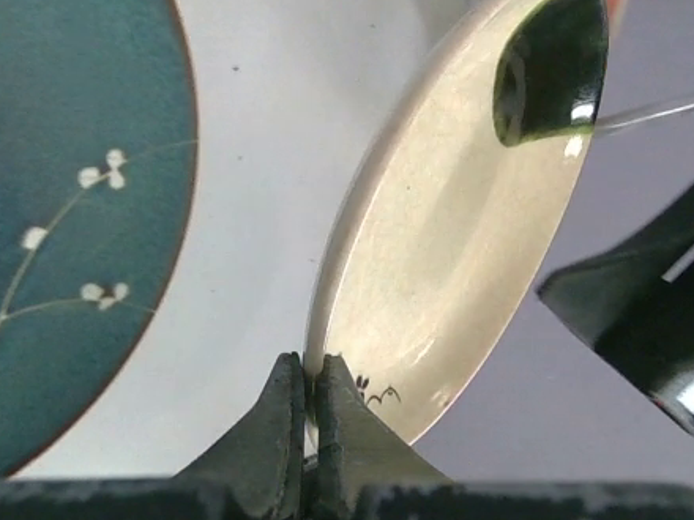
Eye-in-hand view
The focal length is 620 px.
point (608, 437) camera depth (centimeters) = 83
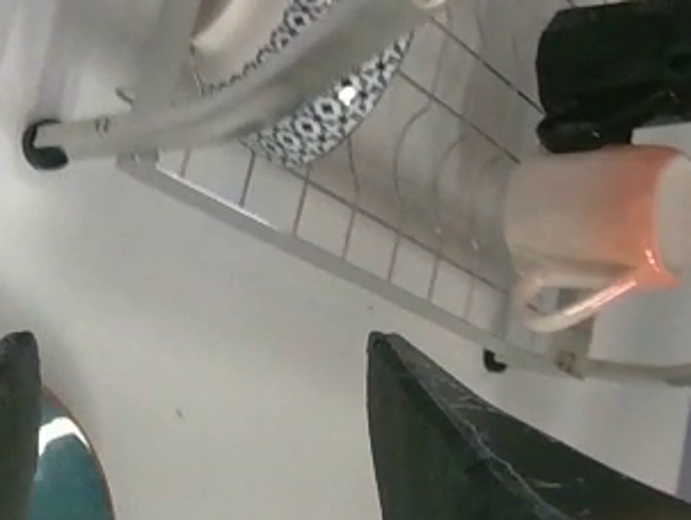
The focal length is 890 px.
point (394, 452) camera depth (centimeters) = 13
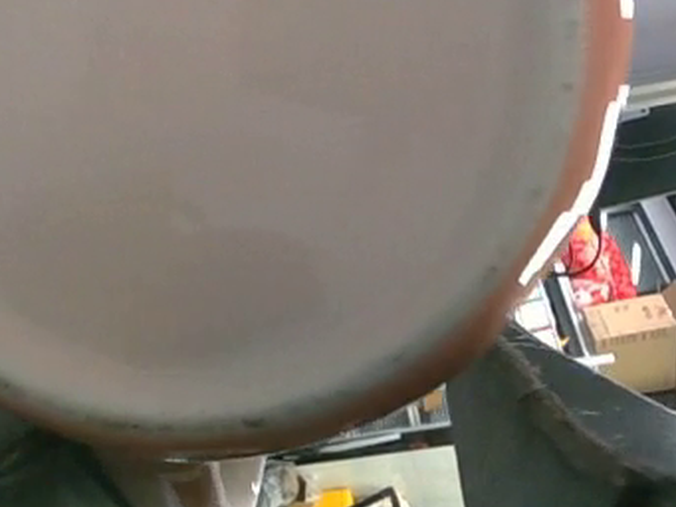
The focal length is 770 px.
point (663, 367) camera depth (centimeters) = 394
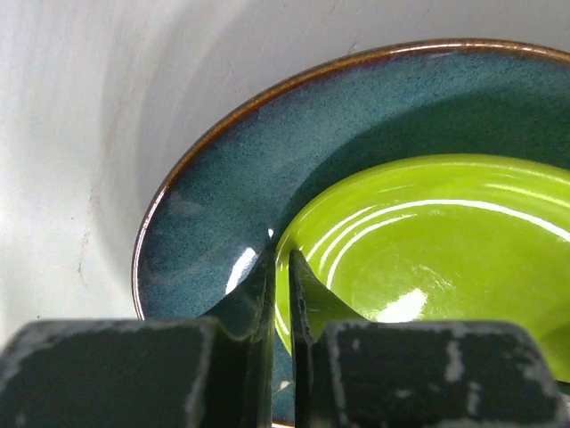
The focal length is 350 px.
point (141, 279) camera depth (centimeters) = 13
